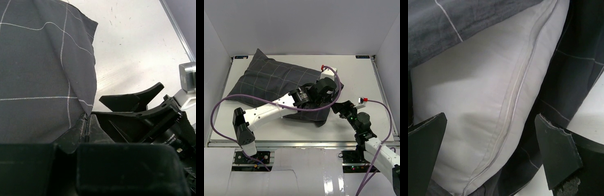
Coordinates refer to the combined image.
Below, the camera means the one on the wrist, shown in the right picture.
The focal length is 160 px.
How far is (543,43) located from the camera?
0.548 feet

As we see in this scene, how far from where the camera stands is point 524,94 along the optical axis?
0.551 ft

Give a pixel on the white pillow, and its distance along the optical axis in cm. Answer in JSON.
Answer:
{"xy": [480, 94], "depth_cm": 16.1}

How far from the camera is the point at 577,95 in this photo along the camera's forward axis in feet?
0.678

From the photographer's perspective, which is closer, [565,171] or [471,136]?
[565,171]

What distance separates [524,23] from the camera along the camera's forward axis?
154 mm

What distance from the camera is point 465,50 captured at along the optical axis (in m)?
0.163

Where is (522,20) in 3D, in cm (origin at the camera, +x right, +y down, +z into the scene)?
(1.5, -7.4, 15.2)

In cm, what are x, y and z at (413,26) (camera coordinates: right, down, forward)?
(-6.9, -5.4, 11.7)

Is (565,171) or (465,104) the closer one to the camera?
(565,171)

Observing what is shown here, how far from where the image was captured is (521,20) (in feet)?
0.500

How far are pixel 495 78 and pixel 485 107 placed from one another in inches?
1.19

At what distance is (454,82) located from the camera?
0.166 metres

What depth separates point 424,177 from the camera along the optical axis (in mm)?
101

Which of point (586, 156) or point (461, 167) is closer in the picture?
point (586, 156)

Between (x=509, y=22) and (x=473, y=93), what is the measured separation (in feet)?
0.250

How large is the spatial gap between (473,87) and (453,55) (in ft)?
0.134

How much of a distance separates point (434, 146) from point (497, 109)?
0.224 ft
